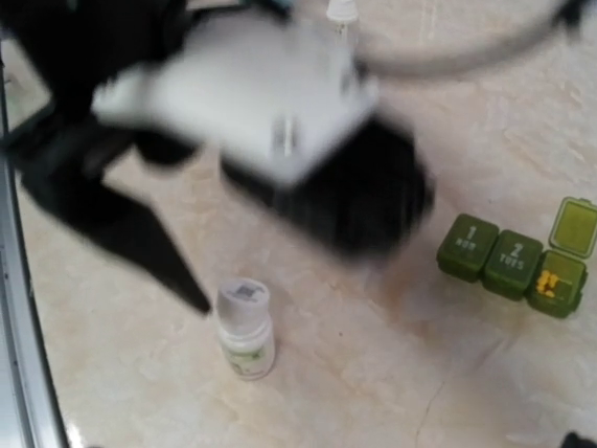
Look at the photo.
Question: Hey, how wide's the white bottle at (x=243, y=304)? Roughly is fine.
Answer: 3 cm.

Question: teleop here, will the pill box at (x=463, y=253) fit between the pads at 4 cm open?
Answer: Yep.

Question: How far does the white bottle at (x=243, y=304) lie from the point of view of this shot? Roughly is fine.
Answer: 25 cm.

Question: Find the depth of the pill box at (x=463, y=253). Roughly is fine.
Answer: 31 cm.

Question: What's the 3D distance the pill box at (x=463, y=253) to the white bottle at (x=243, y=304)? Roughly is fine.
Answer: 14 cm.

